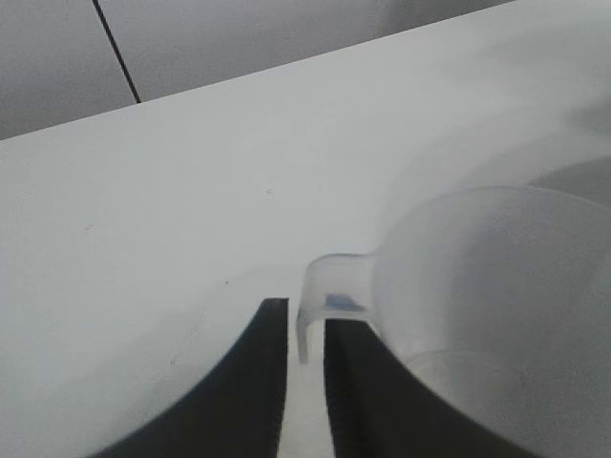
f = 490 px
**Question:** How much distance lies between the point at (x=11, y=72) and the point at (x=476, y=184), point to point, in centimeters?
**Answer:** 34.7

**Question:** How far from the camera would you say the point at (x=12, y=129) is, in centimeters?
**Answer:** 40.1

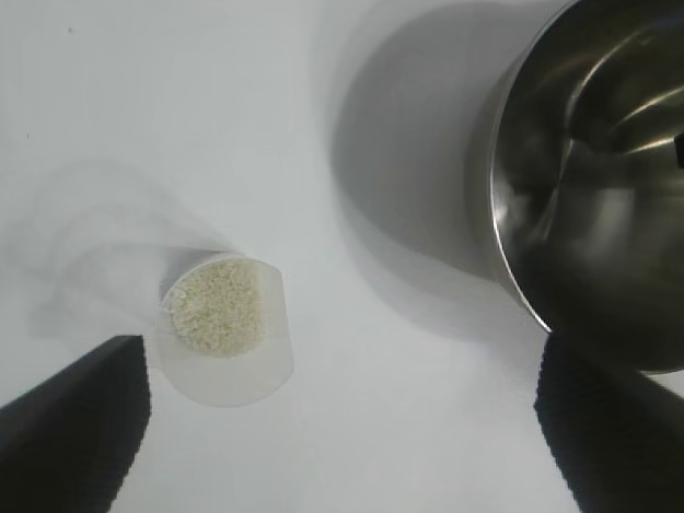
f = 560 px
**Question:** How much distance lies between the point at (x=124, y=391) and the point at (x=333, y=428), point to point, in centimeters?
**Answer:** 26.4

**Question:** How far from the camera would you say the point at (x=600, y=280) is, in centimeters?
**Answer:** 35.2

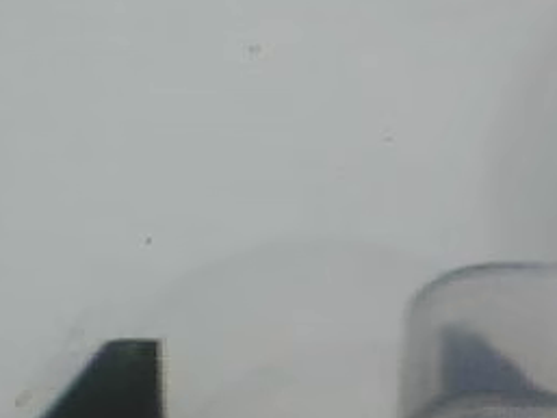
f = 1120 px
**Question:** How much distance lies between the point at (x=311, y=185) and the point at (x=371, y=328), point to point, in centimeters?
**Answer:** 4.1

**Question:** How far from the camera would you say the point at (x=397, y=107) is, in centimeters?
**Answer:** 25.4

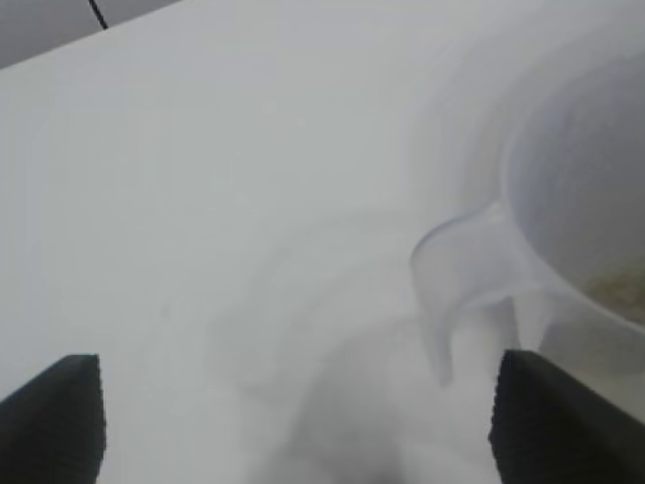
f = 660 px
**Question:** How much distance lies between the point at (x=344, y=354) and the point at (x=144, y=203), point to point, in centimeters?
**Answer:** 11.7

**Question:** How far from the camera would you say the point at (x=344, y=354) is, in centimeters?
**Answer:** 19.5

